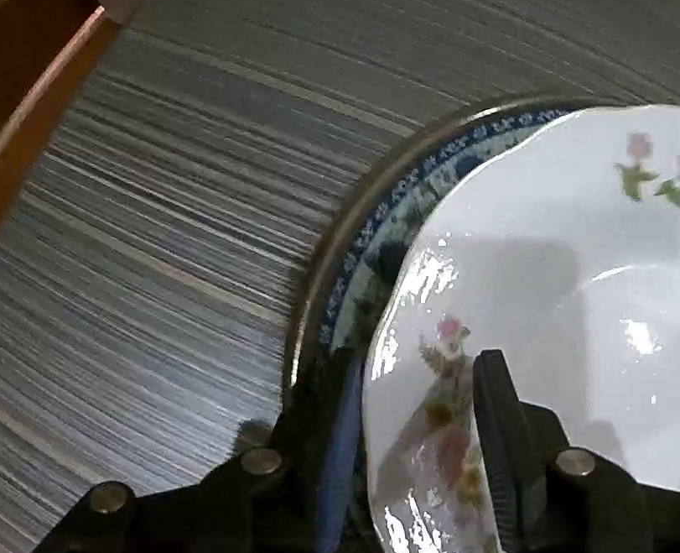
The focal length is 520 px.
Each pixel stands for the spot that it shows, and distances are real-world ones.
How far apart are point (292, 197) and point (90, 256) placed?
7.5 cm

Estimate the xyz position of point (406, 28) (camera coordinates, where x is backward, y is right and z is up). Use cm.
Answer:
(-19.1, 2.5, 10.1)

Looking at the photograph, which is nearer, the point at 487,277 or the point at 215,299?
the point at 487,277

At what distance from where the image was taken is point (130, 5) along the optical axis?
70.8cm

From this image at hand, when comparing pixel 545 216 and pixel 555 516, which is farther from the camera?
pixel 545 216

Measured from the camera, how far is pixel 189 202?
0.172 meters

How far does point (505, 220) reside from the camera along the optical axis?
0.132 m

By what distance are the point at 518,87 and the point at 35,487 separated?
9.36 inches

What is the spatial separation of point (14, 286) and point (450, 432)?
0.156 meters

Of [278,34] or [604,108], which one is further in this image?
[278,34]

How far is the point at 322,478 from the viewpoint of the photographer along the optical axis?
0.081m

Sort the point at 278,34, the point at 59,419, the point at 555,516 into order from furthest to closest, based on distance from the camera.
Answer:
the point at 278,34, the point at 59,419, the point at 555,516

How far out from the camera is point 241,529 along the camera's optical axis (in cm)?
6.8

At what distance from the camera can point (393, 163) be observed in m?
0.147

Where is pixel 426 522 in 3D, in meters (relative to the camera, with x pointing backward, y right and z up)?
(-0.115, 0.019, -0.061)

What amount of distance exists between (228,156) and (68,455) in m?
0.119

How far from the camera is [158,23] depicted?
0.188m

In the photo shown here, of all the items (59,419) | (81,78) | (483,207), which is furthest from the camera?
(81,78)

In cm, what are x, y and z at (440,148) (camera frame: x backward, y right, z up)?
(-14.9, 3.0, 3.8)

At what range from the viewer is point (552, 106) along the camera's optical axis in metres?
0.158

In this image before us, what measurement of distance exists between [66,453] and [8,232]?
3.25 inches

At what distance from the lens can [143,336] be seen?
161mm

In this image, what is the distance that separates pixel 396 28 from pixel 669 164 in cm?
12.0
